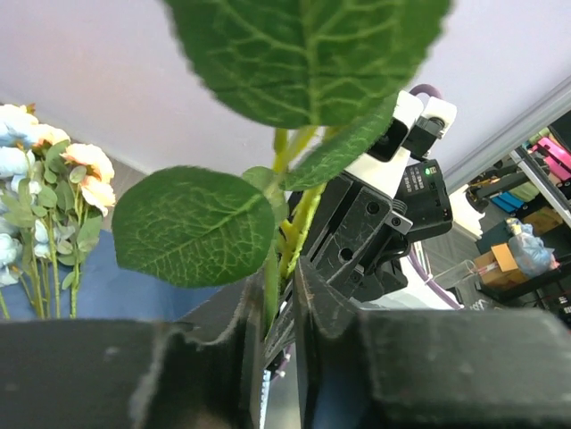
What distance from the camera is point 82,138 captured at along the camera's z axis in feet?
2.131

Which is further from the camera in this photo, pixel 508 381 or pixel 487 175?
pixel 487 175

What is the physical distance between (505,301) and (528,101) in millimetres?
2882

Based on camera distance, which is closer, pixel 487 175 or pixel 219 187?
pixel 219 187

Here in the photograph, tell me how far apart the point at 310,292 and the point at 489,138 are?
2.063 feet

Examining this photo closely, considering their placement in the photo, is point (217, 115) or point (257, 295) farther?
point (217, 115)

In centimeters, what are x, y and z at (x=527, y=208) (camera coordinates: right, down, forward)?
(227.3, -7.3, 326.5)

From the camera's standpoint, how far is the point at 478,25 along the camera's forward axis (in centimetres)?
48.5

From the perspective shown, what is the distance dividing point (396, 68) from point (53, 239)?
1.794 ft

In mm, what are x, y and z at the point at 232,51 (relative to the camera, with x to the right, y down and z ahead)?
(-9, -29, 61)

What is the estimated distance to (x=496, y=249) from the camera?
2876mm

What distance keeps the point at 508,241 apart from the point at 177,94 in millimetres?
3062

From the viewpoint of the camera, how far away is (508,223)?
2973 mm

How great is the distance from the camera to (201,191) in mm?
80

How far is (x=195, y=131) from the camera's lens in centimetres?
64.9

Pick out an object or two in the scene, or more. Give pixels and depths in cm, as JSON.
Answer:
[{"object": "leaves", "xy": [192, 228], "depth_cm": 8.3}]

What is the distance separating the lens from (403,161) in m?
0.228

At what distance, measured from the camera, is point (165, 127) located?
2.120 feet
